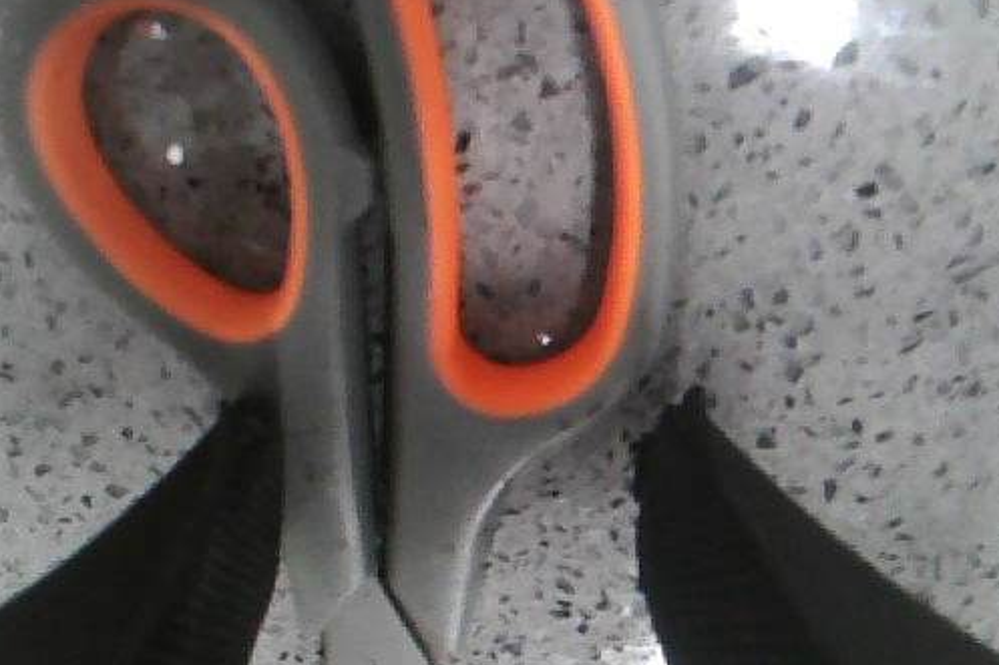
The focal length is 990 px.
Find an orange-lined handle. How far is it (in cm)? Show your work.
Location: (487, 384)
Edges: (418, 148), (635, 121)
Apparent size = √((635 - 418)² + (148 - 121)²) = 219 px
True size ≈ 2.5 cm
Distance = focal length × true size / apparent size = 990 × 2.5 / 219 = 11.3 cm
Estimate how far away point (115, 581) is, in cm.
7.5
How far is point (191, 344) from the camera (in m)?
0.124
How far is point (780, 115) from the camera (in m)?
0.119
